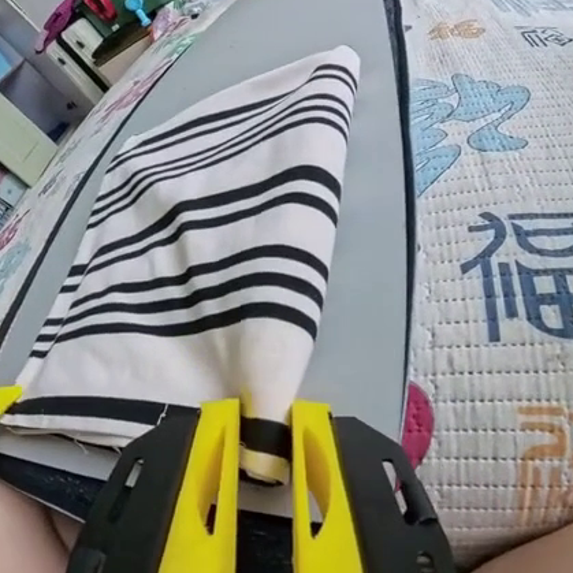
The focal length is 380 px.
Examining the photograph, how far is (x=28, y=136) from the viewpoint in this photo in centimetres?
288.7

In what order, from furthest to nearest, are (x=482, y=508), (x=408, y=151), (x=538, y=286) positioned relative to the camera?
(x=408, y=151) → (x=538, y=286) → (x=482, y=508)

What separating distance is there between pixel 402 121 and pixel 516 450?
1.086 feet

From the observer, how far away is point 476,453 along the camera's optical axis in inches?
8.09

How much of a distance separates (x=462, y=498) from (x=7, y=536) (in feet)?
1.604

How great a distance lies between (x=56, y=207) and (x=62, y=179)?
16.7cm

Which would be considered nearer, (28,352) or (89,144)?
(28,352)

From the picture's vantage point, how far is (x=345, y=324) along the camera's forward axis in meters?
0.260

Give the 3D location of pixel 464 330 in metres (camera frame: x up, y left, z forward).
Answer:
(-0.023, -0.117, 0.242)

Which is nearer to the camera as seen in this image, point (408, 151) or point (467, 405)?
point (467, 405)

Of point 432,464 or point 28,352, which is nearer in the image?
point 432,464

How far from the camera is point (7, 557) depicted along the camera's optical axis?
295 millimetres

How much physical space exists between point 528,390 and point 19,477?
18.92 inches

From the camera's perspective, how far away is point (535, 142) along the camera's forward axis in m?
0.319

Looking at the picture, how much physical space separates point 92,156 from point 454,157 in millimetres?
818

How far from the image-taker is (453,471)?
0.682 ft

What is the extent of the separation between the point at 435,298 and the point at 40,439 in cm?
39.7

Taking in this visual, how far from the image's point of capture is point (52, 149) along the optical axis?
312.9 cm

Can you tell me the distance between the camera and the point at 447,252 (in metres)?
0.282

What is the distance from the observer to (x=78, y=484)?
0.282 m

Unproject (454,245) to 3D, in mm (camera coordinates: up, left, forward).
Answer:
(36, -126, 283)

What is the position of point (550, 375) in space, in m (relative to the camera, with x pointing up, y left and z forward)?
(-0.043, -0.164, 0.205)

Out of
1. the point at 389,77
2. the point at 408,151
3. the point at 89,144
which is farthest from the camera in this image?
the point at 89,144
